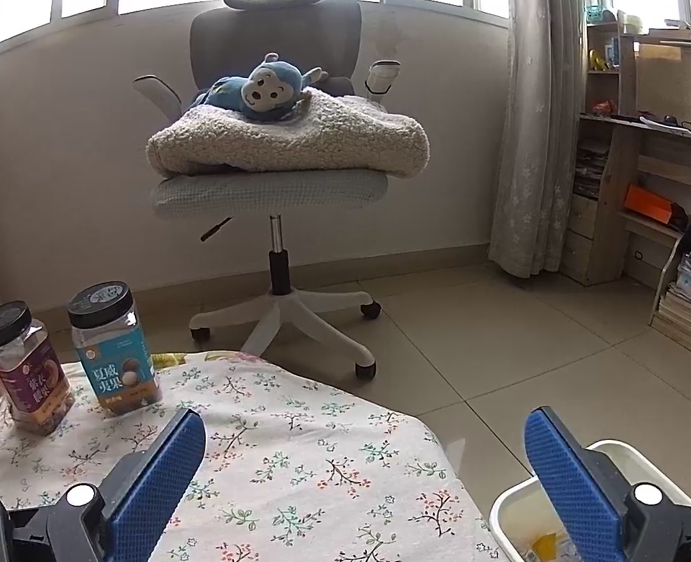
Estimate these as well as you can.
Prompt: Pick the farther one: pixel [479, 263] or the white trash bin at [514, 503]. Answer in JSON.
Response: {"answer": "pixel [479, 263]"}

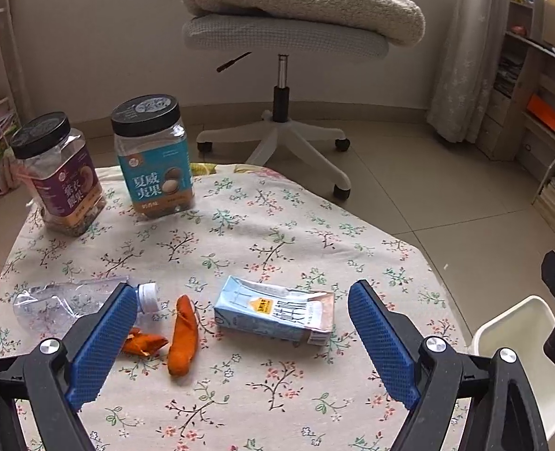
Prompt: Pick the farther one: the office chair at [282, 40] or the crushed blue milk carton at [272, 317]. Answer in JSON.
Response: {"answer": "office chair"}

